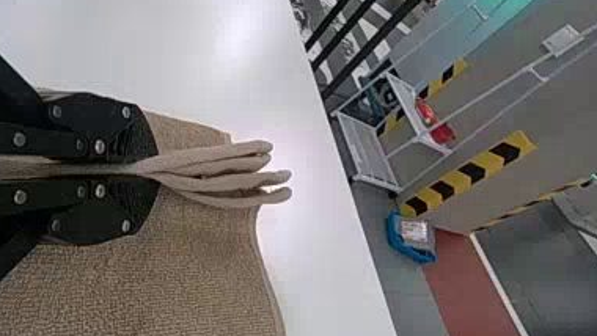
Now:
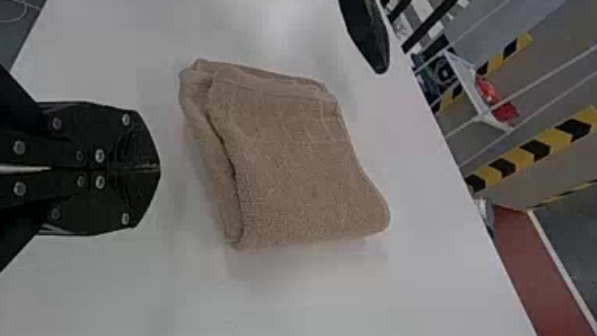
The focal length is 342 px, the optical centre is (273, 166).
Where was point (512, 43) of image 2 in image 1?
[450, 68]
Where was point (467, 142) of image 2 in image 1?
[408, 163]
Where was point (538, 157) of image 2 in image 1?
[474, 180]
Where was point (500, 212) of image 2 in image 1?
[442, 236]
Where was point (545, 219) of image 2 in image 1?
[486, 242]
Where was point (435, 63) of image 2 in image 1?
[381, 86]
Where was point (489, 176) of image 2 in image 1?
[430, 199]
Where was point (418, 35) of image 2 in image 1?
[362, 56]
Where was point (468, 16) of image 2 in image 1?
[410, 40]
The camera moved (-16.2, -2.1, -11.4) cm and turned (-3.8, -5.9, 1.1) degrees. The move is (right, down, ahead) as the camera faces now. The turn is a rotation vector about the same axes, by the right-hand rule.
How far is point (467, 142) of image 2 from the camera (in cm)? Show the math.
Match in image 1: (408, 163)
Lens distortion: small
Without the rotation = (408, 163) rotated by (3.8, 5.9, -1.1) degrees = (451, 136)
Shift in x = 451 - 467 = -16 px
Pixels from centre = 451 - 273 = 178 px
Depth = (focal length * move right - pixels from centre * move ahead) / shift = (342 * (-16.2) - 178 * (-11.4)) / (-16) = (-5540.4 - (-2029.2)) / (-16) = -3511.2 / (-16) = 219.4 cm
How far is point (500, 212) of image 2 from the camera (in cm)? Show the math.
Match in image 1: (442, 236)
Lens distortion: small
Without the rotation = (442, 236) rotated by (3.8, 5.9, -1.1) degrees = (487, 212)
Shift in x = 487 - 500 = -13 px
Pixels from centre = 487 - 273 = 214 px
Depth = (focal length * move right - pixels from centre * move ahead) / shift = (342 * (-16.2) - 214 * (-11.4)) / (-13) = (-5540.4 - (-2439.6)) / (-13) = -3100.8 / (-13) = 238.5 cm
